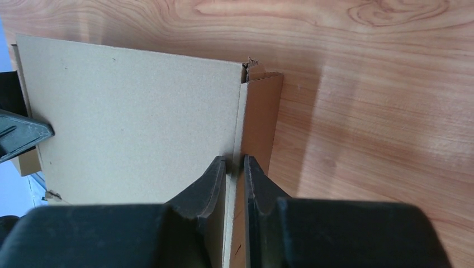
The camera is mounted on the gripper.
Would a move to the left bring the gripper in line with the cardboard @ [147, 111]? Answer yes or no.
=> Yes
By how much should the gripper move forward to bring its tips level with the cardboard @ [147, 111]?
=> About 4 cm, forward only.
